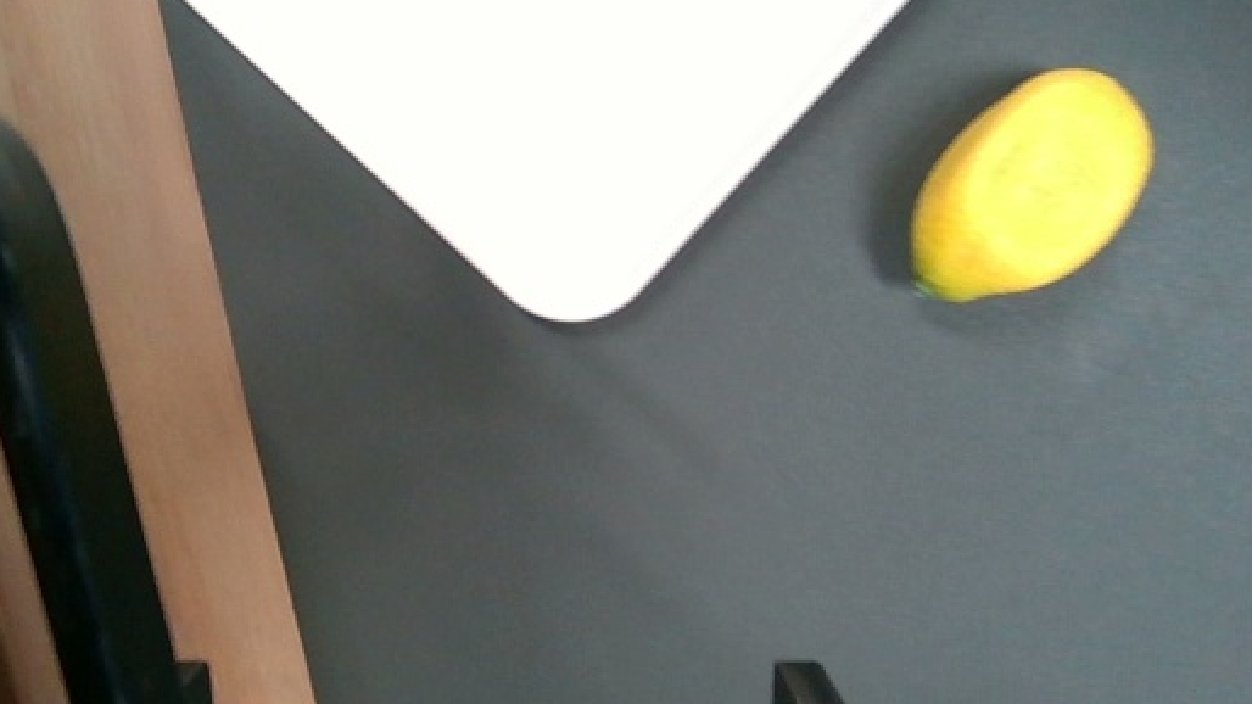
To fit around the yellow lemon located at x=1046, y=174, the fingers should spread 56 millimetres.
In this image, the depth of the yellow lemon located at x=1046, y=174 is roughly 292 millimetres.
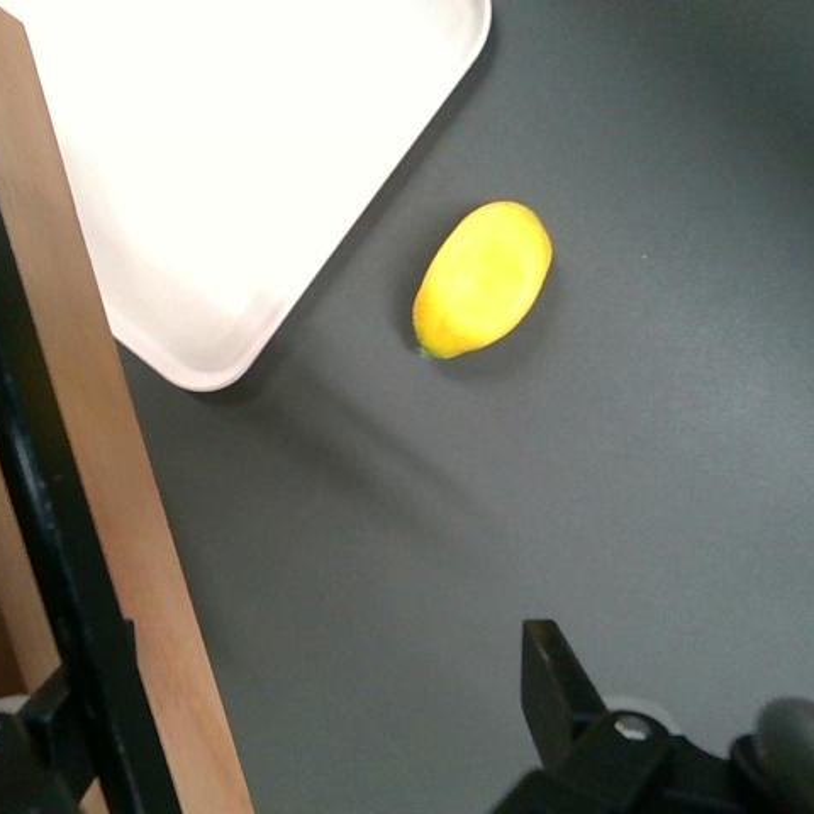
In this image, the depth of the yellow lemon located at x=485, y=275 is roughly 314 millimetres.
